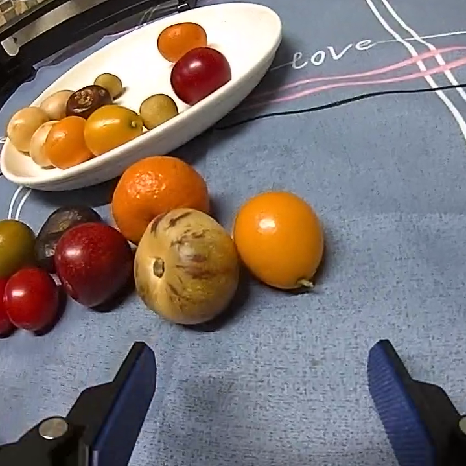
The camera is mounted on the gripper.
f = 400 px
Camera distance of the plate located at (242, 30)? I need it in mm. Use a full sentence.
The plate located at (242, 30) lies at roughly 313 mm from the camera.
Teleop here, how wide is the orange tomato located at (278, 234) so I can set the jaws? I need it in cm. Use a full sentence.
A grasp on the orange tomato located at (278, 234) requires a jaw opening of about 3.3 cm.
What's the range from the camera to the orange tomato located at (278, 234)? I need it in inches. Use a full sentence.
Relative to the camera, the orange tomato located at (278, 234) sits at a depth of 5.6 in.
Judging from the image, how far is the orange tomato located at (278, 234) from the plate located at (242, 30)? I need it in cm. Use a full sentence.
The plate located at (242, 30) lies at a distance from the orange tomato located at (278, 234) of about 25.3 cm.
